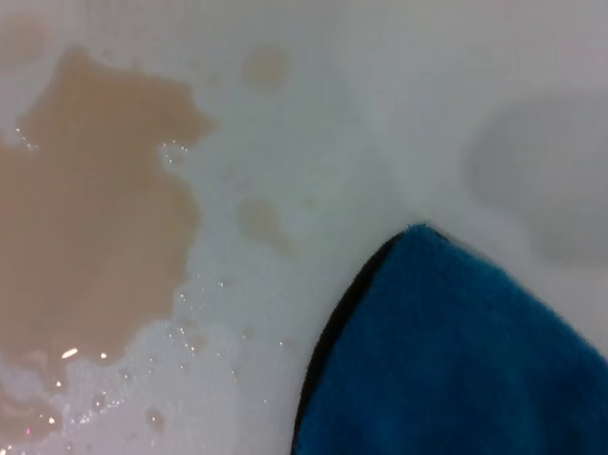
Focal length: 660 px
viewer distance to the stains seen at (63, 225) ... 20.9cm.
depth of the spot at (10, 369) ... 21.0cm.
